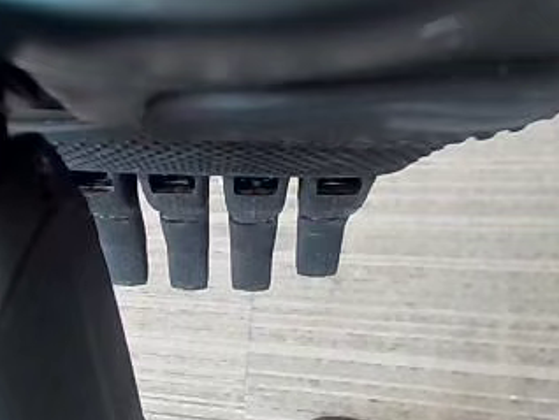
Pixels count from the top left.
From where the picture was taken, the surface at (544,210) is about 62.4 cm away.
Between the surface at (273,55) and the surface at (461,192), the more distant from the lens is the surface at (461,192).
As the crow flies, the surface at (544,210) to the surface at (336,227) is 54.7 cm.
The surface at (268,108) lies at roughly 6.5 cm from the camera.
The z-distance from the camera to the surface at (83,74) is 5.5 cm.
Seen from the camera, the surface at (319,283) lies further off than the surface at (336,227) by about 48.6 cm.
